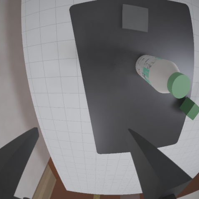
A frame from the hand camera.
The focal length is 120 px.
Compare the depth of the spot at x=145, y=125 and the block at x=190, y=108; which is closer to the camera?
The block at x=190, y=108
Depth of the tile at x=134, y=17 from the viewer? Roughly is fine. Say it as you would aloud.
Nineteen centimetres
Which sits further from the lens, the spot at x=152, y=94 or the bottle at x=163, y=75?
The spot at x=152, y=94
For this image, determine the depth of the spot at x=84, y=167. Roughly is fine. Say it as you would aloud.
Forty-one centimetres
At what distance from the camera does the spot at x=135, y=85 appear? Roughly is fine. Say it as you would aloud.
Twenty-six centimetres
Estimate how far the spot at x=86, y=129 lies from the bottle at x=163, y=75 in the physical scene. Roughly is fine. Say it as you would aloud.
Twenty-five centimetres
The spot at x=150, y=108 — depth? Roughly is fine. Say it as you would aloud.
Twenty-nine centimetres
